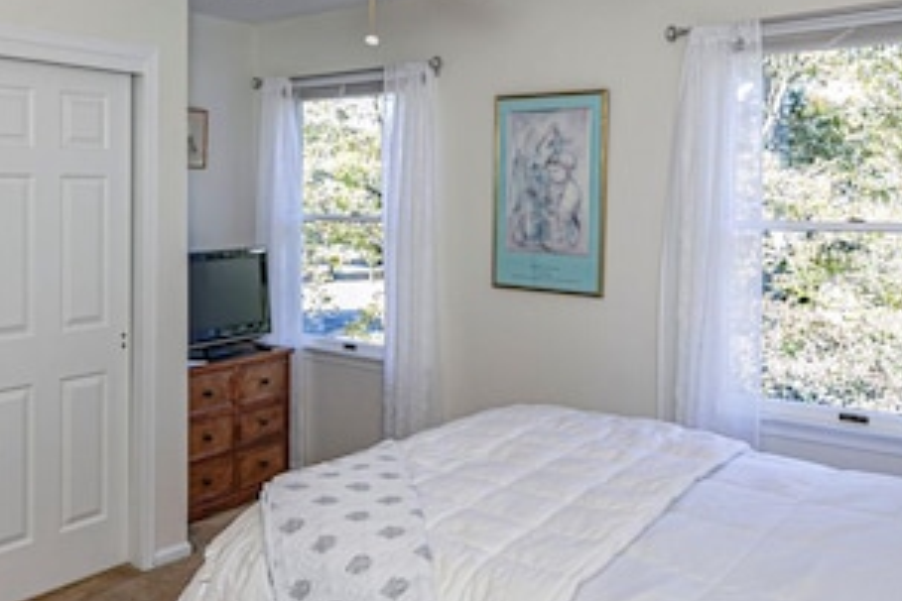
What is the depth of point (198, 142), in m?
5.21
